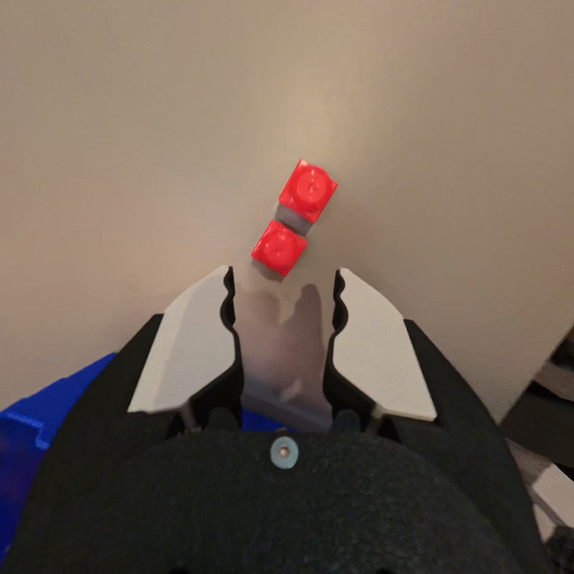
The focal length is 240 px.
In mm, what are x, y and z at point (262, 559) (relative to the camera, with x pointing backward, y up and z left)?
(-37, -42, 4)

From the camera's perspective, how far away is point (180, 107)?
186mm

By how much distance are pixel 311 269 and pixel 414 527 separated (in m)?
0.187

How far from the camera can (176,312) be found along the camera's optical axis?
3.59 inches

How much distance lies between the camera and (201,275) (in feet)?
0.714

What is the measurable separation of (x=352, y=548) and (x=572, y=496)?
6.575 feet

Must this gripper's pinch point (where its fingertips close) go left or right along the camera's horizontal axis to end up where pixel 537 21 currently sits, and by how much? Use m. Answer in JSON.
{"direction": "right", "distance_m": 0.187}

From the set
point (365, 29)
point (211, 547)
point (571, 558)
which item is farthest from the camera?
point (571, 558)

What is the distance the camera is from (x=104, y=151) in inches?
7.56

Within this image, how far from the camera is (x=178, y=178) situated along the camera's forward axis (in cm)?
19.8

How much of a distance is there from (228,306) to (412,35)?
0.242 m

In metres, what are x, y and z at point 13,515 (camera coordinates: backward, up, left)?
(-0.205, -0.195, 0.233)

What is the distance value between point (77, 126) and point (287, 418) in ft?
1.042

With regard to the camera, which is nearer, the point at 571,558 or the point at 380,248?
the point at 380,248

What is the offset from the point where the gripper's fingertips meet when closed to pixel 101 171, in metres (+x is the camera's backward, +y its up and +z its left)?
(-0.052, 0.084, 0.150)

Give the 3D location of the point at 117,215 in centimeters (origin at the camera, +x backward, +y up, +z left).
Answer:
(-20.4, 6.1, 14.4)

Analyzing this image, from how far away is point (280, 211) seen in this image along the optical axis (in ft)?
0.677

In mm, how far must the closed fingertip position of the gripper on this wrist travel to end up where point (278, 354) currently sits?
121

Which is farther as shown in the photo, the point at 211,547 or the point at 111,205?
the point at 111,205

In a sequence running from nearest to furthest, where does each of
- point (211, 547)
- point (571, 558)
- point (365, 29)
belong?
point (211, 547) < point (365, 29) < point (571, 558)

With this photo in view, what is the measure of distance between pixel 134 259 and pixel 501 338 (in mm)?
355

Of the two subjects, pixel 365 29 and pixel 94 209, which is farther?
pixel 94 209

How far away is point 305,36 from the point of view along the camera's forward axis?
17.8 centimetres

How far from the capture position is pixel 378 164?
20.0 cm

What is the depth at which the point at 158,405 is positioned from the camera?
6.1 cm

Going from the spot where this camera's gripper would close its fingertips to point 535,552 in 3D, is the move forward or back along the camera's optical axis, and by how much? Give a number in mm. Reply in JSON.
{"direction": "back", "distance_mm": 102}
